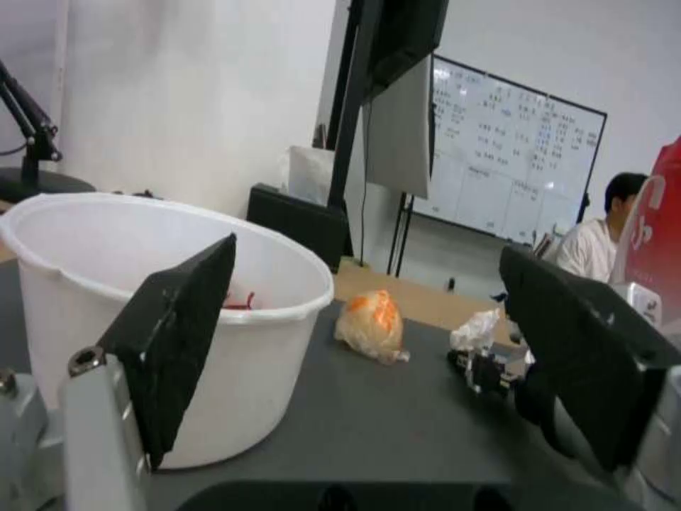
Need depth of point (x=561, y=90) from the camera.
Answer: Around 2.9m.
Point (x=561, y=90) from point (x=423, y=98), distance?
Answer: Around 2.0m.
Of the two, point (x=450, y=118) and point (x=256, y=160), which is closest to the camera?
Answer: Point (x=256, y=160).
